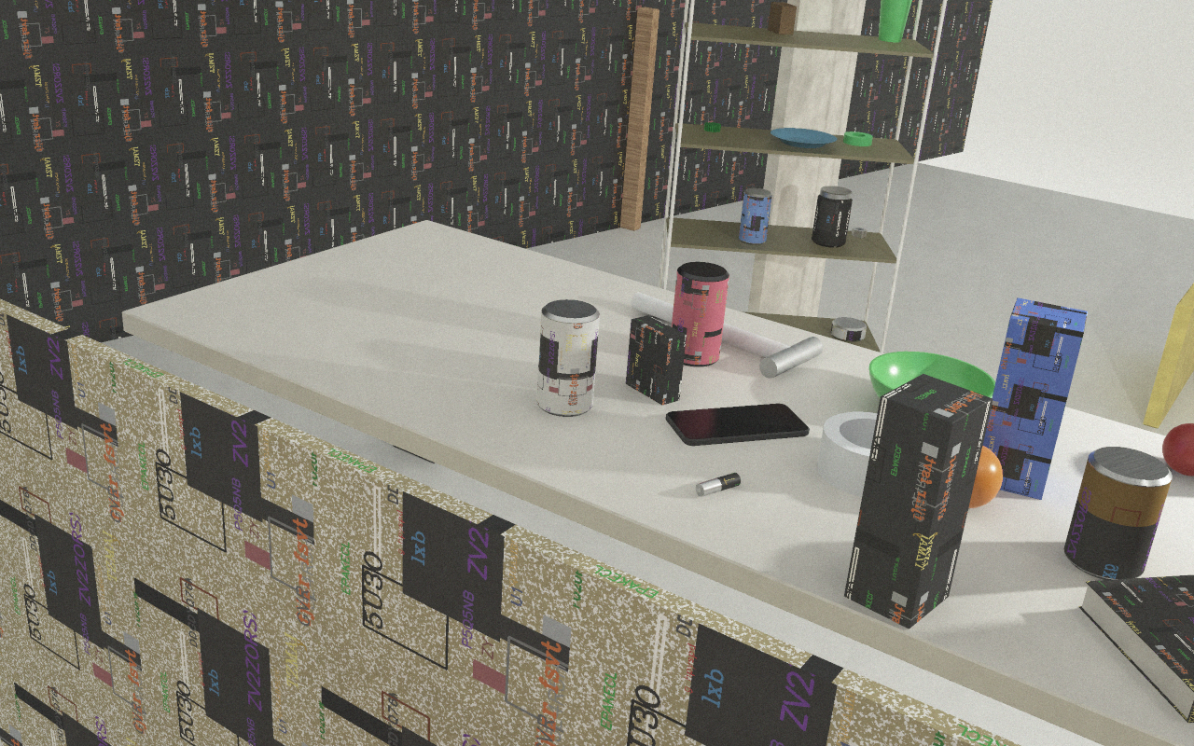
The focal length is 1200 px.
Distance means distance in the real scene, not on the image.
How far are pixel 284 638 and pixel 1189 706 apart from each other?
79.9cm

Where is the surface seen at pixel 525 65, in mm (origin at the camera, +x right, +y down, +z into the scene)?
(-234, -1007, 3940)

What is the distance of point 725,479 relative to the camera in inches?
48.96

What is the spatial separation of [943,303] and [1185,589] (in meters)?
3.013

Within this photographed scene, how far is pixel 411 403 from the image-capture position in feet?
4.549

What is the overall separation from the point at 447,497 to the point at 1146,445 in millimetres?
884

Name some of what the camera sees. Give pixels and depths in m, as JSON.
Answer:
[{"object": "battery", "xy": [717, 484], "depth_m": 1.237}]

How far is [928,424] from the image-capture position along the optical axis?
98.0cm

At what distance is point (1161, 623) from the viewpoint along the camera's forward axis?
103.3 centimetres

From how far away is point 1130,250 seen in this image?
4.721 m

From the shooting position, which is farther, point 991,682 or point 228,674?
point 228,674

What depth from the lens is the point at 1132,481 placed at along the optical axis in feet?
3.599

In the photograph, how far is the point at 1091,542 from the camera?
113.5 centimetres

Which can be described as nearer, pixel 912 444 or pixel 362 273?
pixel 912 444

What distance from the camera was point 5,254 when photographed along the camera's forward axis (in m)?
2.989

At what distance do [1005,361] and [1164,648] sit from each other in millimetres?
345

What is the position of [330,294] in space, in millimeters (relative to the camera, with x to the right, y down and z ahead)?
(-373, -110, 1685)

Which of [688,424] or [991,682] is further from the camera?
[688,424]
